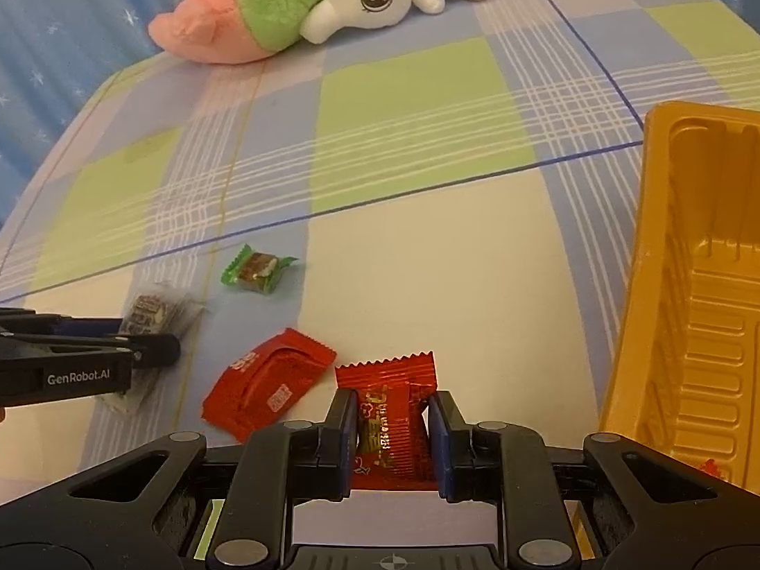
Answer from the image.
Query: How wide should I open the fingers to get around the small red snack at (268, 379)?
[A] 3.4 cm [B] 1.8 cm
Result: A
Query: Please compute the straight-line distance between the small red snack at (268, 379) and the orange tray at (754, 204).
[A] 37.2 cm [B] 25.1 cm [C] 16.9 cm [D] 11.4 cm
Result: B
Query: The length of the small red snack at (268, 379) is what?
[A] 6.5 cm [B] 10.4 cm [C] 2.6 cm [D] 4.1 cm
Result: A
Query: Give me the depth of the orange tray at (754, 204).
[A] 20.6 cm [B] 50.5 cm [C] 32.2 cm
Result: A
